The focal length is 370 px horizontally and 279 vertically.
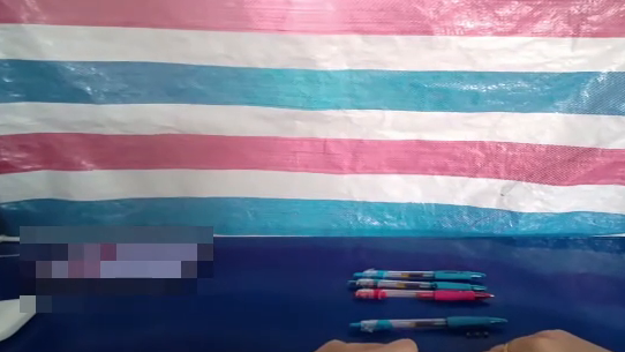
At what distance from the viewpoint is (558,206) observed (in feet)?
1.545

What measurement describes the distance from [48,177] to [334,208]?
0.414 meters

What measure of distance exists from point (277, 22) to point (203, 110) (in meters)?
0.204

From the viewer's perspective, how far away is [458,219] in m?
0.543

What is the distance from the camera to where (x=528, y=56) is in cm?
38.2

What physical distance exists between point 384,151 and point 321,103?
0.413 ft

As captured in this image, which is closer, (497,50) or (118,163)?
(497,50)

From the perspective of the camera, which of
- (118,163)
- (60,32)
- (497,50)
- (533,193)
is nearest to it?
(497,50)

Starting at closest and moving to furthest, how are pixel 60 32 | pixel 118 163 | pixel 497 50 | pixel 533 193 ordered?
pixel 497 50
pixel 533 193
pixel 60 32
pixel 118 163

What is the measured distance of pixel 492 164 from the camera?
48.9 centimetres

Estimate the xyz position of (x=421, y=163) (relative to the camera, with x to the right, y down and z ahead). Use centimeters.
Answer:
(15.4, -2.0, 52.0)

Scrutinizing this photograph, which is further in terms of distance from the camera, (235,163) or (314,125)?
(235,163)

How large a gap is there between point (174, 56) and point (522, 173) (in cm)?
51.2

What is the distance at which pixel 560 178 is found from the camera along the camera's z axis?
0.447 meters

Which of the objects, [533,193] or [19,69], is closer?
[533,193]

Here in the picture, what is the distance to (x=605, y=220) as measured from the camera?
1.551ft

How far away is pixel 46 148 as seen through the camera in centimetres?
63.8

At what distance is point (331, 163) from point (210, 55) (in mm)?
248

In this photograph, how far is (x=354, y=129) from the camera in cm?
51.6

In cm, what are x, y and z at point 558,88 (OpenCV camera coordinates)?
(31.6, -14.3, 40.7)

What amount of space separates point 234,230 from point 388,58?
0.426 m

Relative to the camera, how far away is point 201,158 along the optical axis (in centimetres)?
60.5

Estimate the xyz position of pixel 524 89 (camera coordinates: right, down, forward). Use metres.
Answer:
(0.268, -0.141, 0.413)
